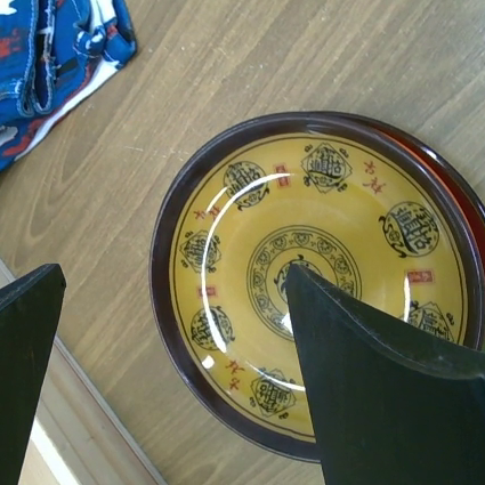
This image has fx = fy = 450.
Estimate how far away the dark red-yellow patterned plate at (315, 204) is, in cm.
20.7
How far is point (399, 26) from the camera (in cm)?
19.9
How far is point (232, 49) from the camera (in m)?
0.246
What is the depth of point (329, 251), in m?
0.198
